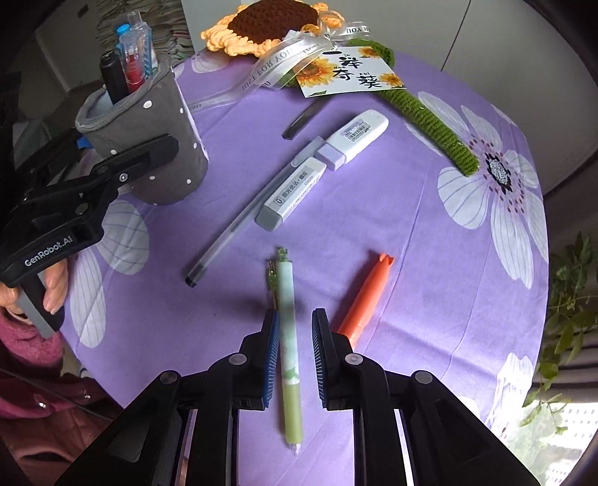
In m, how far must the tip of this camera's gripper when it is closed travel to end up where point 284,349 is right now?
0.021

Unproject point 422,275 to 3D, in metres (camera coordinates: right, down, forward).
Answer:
(0.089, 0.014, 0.146)

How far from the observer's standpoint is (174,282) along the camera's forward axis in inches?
5.65

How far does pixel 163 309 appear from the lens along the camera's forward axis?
13.8 centimetres

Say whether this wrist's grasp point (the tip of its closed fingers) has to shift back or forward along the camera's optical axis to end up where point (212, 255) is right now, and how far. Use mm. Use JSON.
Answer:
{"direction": "forward", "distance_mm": 20}

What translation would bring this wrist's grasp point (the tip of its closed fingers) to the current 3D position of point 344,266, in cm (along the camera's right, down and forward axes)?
(2.9, -2.9, 1.8)

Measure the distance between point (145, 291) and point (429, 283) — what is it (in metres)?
0.206

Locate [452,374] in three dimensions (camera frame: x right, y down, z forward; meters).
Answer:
(0.114, 0.087, 0.124)

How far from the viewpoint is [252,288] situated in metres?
0.143

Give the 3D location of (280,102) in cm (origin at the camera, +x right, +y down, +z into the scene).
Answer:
(-1.6, -15.4, 19.5)

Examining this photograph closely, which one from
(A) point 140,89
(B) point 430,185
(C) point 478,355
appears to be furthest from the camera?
(B) point 430,185

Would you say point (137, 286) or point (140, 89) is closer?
point (140, 89)

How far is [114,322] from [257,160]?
0.570 ft

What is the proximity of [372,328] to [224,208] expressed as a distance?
0.131 m

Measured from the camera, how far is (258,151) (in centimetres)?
17.5

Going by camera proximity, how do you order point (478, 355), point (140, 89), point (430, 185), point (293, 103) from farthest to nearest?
point (293, 103), point (430, 185), point (478, 355), point (140, 89)

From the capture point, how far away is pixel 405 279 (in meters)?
0.145

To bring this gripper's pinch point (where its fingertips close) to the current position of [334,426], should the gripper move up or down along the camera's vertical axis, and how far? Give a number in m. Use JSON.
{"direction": "down", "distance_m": 0.073}

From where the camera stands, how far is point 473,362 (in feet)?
0.412

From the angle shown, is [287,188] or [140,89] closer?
[140,89]

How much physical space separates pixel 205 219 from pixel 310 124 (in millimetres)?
125

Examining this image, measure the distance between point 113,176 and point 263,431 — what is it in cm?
17.2

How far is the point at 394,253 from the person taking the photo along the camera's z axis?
0.151 m

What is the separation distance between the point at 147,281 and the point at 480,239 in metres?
0.275

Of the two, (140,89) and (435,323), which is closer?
(140,89)

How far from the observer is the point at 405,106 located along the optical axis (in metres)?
0.178

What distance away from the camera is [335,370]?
0.074 metres
